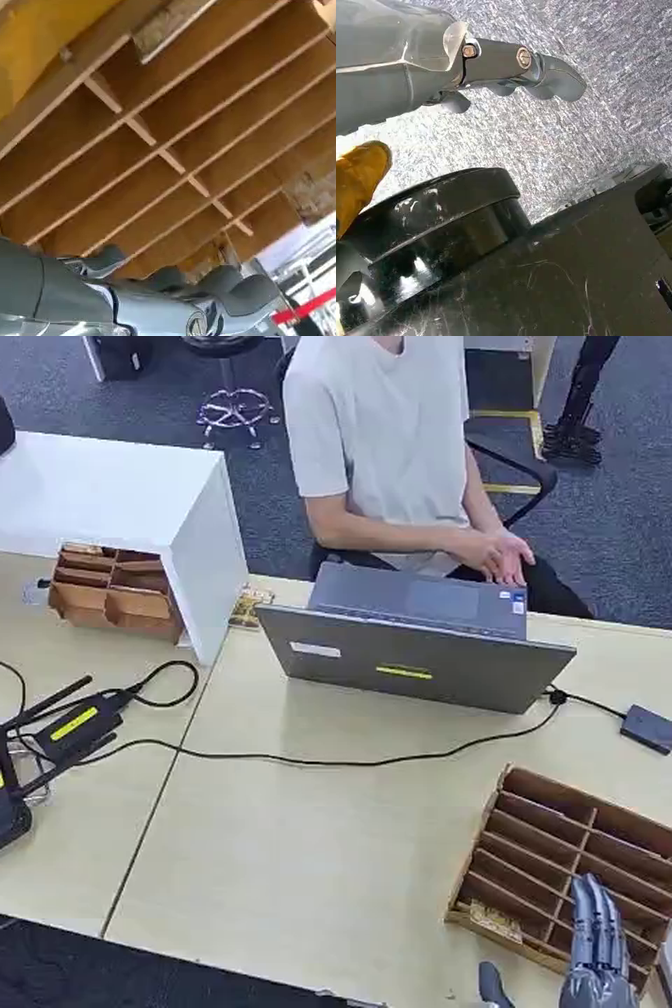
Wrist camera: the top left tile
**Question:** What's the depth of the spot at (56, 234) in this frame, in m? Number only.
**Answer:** 0.250

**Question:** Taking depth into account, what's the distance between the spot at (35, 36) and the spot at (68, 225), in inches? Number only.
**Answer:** 4.3

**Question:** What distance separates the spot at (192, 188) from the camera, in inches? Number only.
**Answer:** 9.8

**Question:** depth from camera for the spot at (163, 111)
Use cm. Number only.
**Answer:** 21.6

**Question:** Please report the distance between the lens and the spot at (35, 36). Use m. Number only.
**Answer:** 0.201

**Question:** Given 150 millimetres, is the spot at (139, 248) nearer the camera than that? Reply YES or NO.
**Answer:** NO

